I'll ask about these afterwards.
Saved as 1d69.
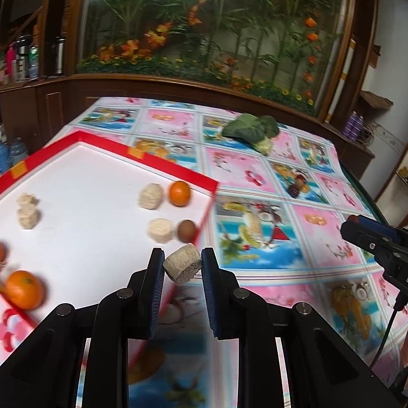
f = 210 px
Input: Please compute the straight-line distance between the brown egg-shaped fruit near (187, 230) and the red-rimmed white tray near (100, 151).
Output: Between the brown egg-shaped fruit near (187, 230) and the red-rimmed white tray near (100, 151), the distance is 0.234 metres.
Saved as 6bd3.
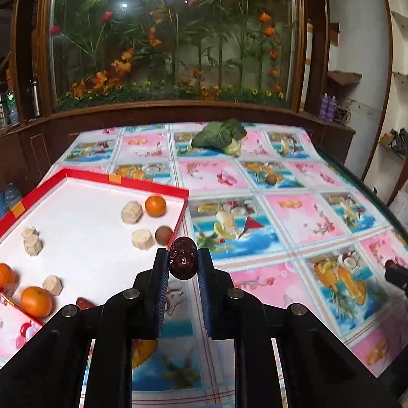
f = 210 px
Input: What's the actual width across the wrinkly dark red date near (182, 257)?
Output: From the image, the width of the wrinkly dark red date near (182, 257) is estimated at 0.016 metres.
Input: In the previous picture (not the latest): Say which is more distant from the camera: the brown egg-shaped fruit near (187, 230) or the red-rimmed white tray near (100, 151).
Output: Between the red-rimmed white tray near (100, 151) and the brown egg-shaped fruit near (187, 230), the one that lies farther from the camera is the red-rimmed white tray.
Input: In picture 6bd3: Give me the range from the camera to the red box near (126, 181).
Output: Relative to the camera, the red box near (126, 181) sits at a depth of 0.384 metres.
